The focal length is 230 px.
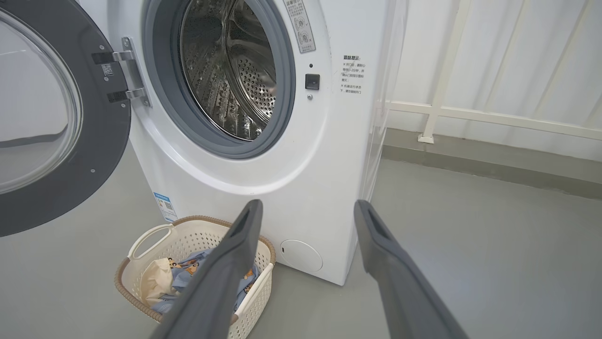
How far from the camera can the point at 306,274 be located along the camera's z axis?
22.77 inches

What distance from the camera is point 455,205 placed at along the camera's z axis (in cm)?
81.5

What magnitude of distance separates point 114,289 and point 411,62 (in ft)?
4.22

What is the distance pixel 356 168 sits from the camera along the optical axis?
0.36 m

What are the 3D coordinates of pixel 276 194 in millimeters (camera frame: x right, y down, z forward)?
(-44, 50, 460)

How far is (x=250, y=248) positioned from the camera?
0.271ft

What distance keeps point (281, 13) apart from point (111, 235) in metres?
0.78

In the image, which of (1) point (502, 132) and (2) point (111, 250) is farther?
(1) point (502, 132)

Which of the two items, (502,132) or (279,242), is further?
(502,132)

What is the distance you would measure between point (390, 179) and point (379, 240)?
95.6 cm

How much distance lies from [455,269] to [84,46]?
3.053ft

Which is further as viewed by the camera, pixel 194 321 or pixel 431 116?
pixel 431 116

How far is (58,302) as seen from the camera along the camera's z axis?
20.02 inches

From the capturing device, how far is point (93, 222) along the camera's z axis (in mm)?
741

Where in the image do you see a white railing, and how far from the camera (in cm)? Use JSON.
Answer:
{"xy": [494, 117], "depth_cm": 93.0}

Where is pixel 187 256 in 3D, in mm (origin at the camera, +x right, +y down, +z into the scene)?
(-270, 213, 566)

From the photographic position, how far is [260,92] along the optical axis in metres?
0.74

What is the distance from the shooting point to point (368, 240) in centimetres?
8.4
